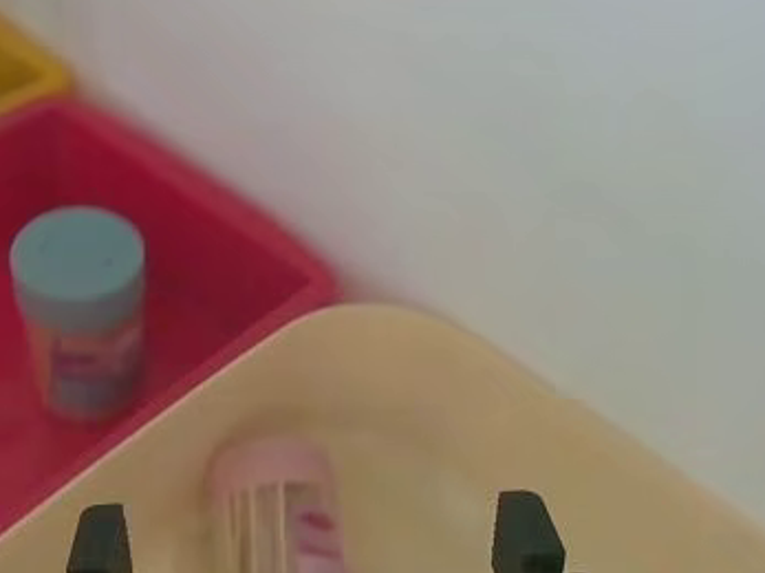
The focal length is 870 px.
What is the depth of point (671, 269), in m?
0.268
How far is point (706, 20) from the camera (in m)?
0.224
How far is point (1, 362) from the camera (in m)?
0.385
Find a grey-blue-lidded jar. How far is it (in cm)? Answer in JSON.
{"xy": [76, 258], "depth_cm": 31.8}
